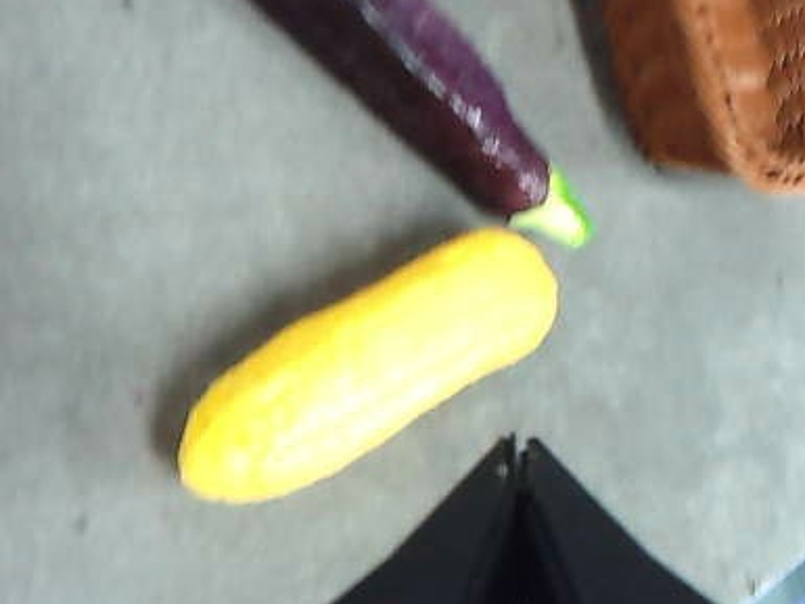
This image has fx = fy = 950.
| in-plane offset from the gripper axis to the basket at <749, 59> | Right: 12.4 cm / up: 0.4 cm |
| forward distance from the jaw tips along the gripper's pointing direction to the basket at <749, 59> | 40.2 cm |
